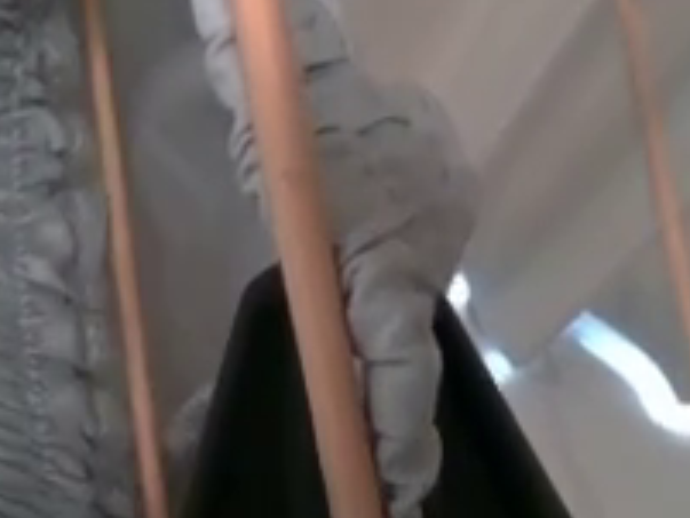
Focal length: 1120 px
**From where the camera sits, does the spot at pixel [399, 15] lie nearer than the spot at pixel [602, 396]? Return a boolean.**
True

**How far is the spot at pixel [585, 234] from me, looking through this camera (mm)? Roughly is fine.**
Roughly 1113 millimeters.

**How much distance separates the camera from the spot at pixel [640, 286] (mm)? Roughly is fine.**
Roughly 1270 millimeters.

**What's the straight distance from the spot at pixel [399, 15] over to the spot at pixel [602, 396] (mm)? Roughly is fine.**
Roughly 553 millimeters.

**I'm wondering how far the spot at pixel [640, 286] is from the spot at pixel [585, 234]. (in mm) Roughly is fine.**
Roughly 190 millimeters.

